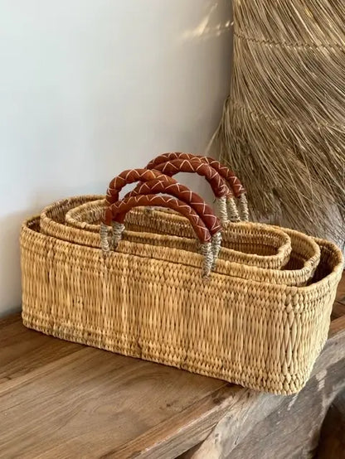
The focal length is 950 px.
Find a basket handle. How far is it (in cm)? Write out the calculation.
Position in the image: (159, 202)
Opposite edges: (108, 207), (211, 235)
Apparent span = √((211 - 108)² + (235 - 207)²) = 107 px
Real span ≈ 13.1 cm
Depth = focal length · real span / apparent span = 950 · 13.1 / 107 = 116.3 cm
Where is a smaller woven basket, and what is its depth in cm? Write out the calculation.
Position in the image: (175, 241)
Opposite edges: (43, 214), (314, 268)
Apparent span = √((314 - 43)² + (268 - 214)²) = 276 px
Real span ≈ 36.5 cm
Depth = focal length · real span / apparent span = 950 · 36.5 / 276 = 125.6 cm
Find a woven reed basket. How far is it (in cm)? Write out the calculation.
Position in the image: (177, 295)
Opposite edges: (23, 258), (327, 332)
Apparent span = √((327 - 23)² + (332 - 258)²) = 313 px
Real span ≈ 39.6 cm
Depth = focal length · real span / apparent span = 950 · 39.6 / 313 = 120.2 cm
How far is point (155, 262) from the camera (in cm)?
119.9
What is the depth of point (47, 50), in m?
1.31
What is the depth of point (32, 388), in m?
1.18
